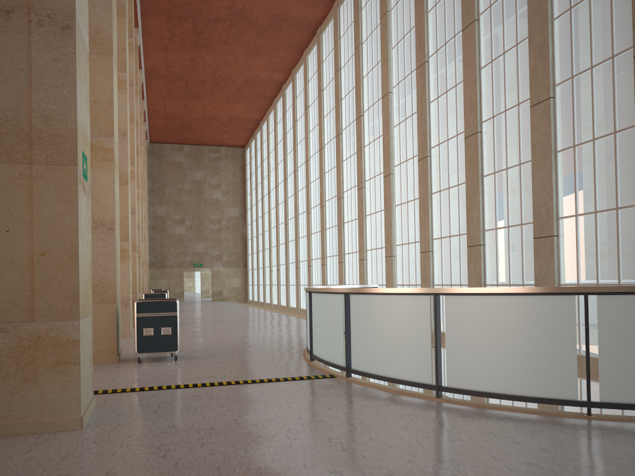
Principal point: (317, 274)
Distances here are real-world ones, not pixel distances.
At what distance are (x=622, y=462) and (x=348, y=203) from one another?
79.2ft

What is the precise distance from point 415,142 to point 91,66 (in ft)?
40.3

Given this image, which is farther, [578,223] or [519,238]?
[519,238]

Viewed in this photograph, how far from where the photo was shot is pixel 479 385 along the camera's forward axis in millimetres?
8245

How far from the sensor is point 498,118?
16.2 metres

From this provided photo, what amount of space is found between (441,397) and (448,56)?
14.2m

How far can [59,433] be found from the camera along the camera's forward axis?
23.3 feet

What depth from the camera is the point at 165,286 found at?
5961 cm

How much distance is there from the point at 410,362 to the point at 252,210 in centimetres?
5047

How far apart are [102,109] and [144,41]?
24192 mm

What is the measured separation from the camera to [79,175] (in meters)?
7.51

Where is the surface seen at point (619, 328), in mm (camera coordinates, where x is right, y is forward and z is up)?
(4018, 7294, -721)

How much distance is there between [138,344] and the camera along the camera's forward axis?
13373 mm

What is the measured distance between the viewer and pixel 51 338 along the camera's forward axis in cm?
722

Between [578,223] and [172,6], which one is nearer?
[578,223]

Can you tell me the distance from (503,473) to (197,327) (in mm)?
20128

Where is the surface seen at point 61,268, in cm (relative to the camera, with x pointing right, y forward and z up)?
(-339, 728, 7)

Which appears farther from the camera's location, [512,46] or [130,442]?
[512,46]

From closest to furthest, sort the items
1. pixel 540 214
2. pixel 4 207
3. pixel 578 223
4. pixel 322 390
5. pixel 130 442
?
pixel 130 442 → pixel 4 207 → pixel 322 390 → pixel 578 223 → pixel 540 214

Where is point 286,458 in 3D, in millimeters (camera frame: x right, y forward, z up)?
(-337, 5906, -1992)

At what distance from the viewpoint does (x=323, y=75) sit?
3301 cm

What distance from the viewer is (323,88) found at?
33.0m

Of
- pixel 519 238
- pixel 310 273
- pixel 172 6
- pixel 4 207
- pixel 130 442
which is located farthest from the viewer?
pixel 310 273
